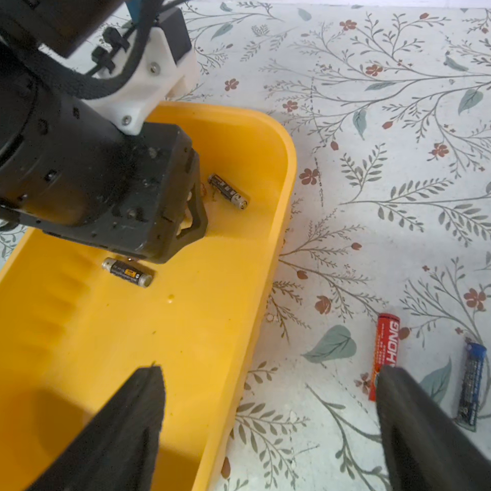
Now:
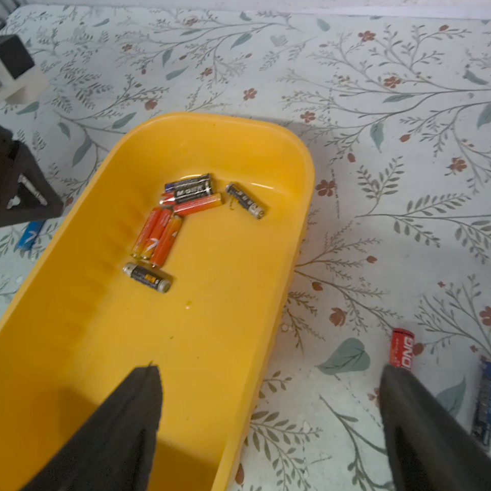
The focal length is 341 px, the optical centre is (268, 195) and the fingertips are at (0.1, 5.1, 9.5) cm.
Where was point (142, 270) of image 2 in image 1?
[122, 264]
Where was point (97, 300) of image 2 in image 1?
[75, 297]
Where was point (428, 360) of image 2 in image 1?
[413, 344]
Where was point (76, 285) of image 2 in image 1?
[52, 282]
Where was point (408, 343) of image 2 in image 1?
[394, 327]
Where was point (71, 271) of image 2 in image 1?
[47, 269]
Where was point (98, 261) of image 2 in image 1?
[75, 257]
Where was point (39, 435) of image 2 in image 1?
[13, 439]
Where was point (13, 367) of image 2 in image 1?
out of view
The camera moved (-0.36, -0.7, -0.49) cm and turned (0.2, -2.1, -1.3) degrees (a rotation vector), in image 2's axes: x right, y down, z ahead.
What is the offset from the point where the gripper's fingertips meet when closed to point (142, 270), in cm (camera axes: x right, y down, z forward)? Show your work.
In image 1: (122, 264)
Lens distortion: small
Without the rotation = (122, 264) rotated by (-0.2, 2.1, 1.3) degrees = (135, 261)
Disparity in y = 261 − 270 = -9 px, too small to triangulate
Depth ≈ 27.4 cm
Right of the camera ≈ -10.2 cm
Down from the camera ≈ 5.6 cm
From the fingertips = (right, down, depth) − fingertips = (-10.2, 5.6, 27.4) − (0.1, 5.1, 9.5) = (-10.3, 0.5, 17.9) cm
Between the fingers? no
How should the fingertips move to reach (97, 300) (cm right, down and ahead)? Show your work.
In image 1: (75, 297)
Lens distortion: small
Without the rotation = (75, 297) rotated by (-0.2, 2.1, 1.3) degrees = (89, 292)
Disparity in x = 89 − 97 = -8 px, too small to triangulate
Depth ≈ 26.8 cm
Right of the camera ≈ -13.5 cm
Down from the camera ≈ 7.7 cm
From the fingertips = (right, down, depth) − fingertips = (-13.5, 7.7, 26.8) − (0.1, 5.1, 9.5) = (-13.6, 2.6, 17.3) cm
Between the fingers? no
